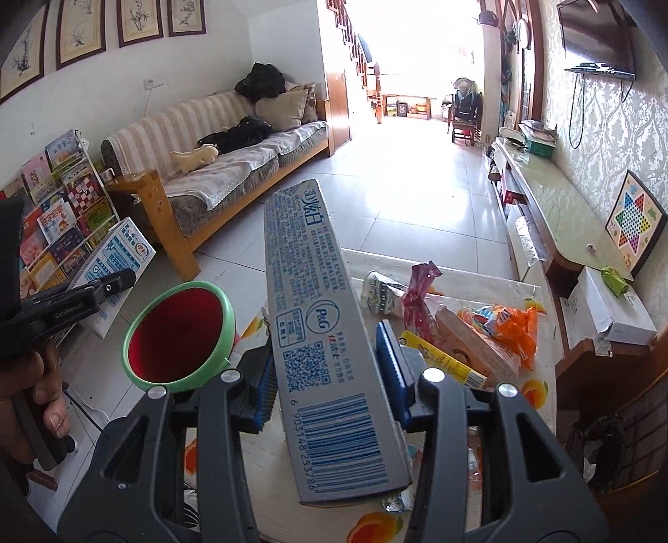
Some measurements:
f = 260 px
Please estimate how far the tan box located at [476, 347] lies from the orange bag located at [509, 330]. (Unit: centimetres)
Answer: Close to 6.4 cm.
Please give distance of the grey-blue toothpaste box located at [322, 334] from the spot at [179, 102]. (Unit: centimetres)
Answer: Roughly 225.4 cm.
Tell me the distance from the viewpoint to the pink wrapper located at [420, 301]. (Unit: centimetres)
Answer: 36.9 cm.
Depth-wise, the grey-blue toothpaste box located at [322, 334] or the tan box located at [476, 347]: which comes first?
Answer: the grey-blue toothpaste box
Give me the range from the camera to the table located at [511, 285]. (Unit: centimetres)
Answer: Around 42.7 cm.
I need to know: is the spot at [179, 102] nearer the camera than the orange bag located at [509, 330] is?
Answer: Nope.
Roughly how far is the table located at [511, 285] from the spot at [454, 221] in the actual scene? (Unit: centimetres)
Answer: Straight line: 108.3 cm.
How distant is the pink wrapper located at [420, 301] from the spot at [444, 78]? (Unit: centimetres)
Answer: Somewhere around 469.7 cm.
